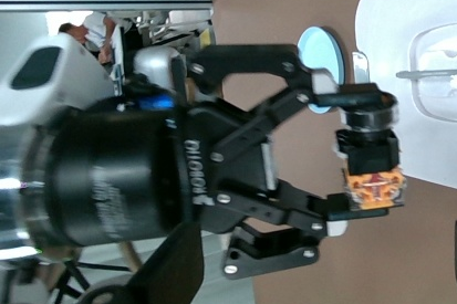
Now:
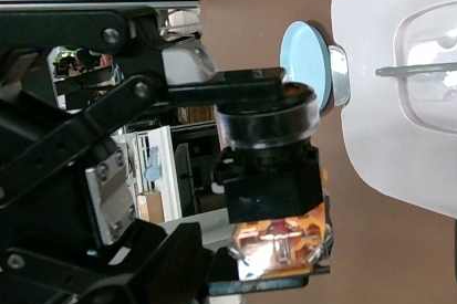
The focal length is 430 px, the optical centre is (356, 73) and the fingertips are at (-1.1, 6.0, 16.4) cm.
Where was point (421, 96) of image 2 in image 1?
[429, 94]
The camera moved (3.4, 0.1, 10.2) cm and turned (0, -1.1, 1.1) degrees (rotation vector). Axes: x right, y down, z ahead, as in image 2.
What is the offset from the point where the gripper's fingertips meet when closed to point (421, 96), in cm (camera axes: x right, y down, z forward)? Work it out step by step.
In image 1: (429, 94)
Lens distortion: small
Corrected for the turn = (429, 94) rotated by (0, 1.1, -1.1) degrees = (438, 93)
Shift in x = 438 - 421 = 17 px
Pixels from centre = 438 - 356 = 82 px
Depth = (focal length * move right - pixels from centre * move ahead) / shift = (430 * 3.4 - 82 * 10.2) / 17 = (1462 - 836.4) / 17 = 625.6 / 17 = 36.8 cm
Right of the camera = (x - centre x) * depth / focal length = (421 - 356) * 36.8 / 430 = 5.6 cm
Down from the camera = (y - centre y) * depth / focal length = (96 - 73) * 36.8 / 430 = 2.0 cm
Offset = (right, down, depth) - fingertips = (5.6, 2.0, 36.8) - (-1.1, 6.0, 16.4) = (6.7, -4.0, 20.4) cm
Would the fingertips close on that exact spot? no
